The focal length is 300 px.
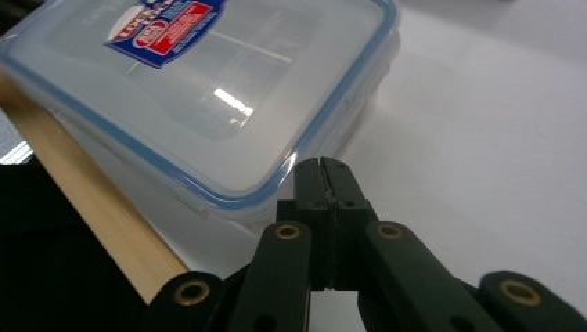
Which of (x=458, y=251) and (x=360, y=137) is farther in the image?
(x=360, y=137)

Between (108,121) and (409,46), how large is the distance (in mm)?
197

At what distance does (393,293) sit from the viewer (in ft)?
0.180

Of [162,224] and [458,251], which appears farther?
[162,224]

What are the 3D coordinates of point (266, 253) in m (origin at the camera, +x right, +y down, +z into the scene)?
(-0.006, 0.019, 0.064)

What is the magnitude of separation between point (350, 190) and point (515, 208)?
11.8 centimetres

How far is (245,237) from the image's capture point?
0.170 m

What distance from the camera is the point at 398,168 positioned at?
0.172m

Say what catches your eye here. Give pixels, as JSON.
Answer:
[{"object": "container", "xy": [209, 97]}]

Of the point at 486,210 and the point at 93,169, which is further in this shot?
the point at 93,169

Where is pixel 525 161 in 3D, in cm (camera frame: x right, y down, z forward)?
(12.7, -0.2, 16.3)

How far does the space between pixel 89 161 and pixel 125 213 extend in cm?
5.4

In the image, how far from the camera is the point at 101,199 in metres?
0.193

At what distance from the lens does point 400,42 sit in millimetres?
208

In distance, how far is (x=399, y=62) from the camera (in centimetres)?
20.5

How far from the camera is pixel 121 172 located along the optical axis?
0.656 ft

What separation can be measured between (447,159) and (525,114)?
0.056 m

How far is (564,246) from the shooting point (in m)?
0.142
